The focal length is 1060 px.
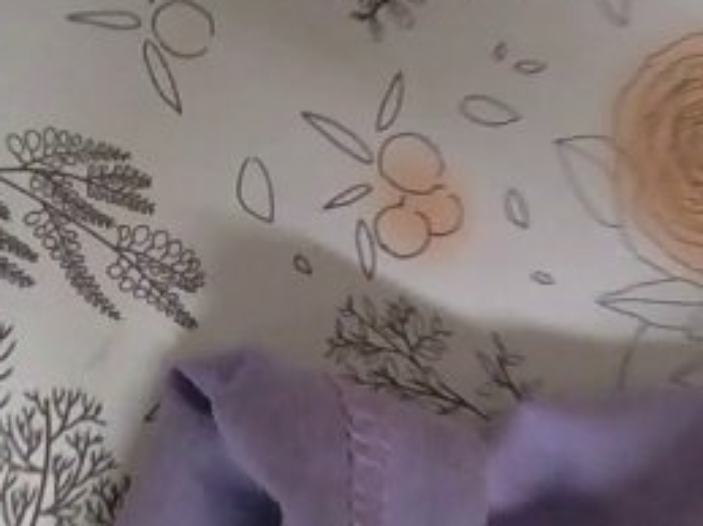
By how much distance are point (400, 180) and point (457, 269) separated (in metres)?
0.015

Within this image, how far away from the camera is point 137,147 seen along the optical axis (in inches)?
5.71

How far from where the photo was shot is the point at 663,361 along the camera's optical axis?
0.163 meters

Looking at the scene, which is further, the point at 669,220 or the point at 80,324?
the point at 669,220

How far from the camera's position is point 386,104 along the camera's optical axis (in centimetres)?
15.4

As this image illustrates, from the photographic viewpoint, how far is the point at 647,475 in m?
0.151

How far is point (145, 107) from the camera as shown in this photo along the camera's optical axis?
14.6cm

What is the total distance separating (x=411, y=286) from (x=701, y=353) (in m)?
0.049

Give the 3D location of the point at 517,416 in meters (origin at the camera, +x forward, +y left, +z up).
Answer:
(0.152, -0.024, -0.022)

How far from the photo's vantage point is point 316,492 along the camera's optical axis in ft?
0.414

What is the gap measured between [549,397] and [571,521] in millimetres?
20

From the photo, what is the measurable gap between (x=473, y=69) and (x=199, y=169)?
4.3cm

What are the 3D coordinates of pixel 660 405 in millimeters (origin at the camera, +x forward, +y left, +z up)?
(158, -47, -22)

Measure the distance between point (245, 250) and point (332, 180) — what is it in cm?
1.6

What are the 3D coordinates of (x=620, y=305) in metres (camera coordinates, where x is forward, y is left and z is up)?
(0.161, -0.041, -0.007)

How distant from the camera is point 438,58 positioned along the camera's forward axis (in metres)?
0.156

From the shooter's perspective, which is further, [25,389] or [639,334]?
[639,334]

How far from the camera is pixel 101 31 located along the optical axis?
0.475 feet

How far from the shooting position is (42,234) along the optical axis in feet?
0.464

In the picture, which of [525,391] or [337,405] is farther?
[525,391]

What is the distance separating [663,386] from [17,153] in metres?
0.101
